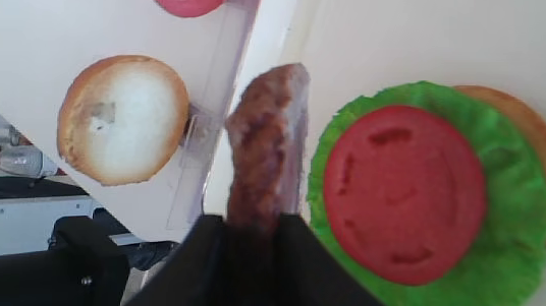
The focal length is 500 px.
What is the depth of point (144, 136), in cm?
36.1
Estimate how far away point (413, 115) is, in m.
0.23
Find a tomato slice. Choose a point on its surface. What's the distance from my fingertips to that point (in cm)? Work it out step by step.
Where the fingertips would meet: pixel (248, 247), depth ≈ 12.2 cm
Tomato slice: pixel (404, 192), depth ≈ 23.6 cm
Ahead = object depth − fingertip depth = 23.6 − 12.2 = 11.4 cm
Right of the fingertips ≈ 7.4 cm
Down from the fingertips ≈ -0.3 cm
Total distance = √(ahead² + right² + down²) = √(11.4² + 7.4² + (-0.3)²) = 13.6 cm
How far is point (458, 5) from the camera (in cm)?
25.1
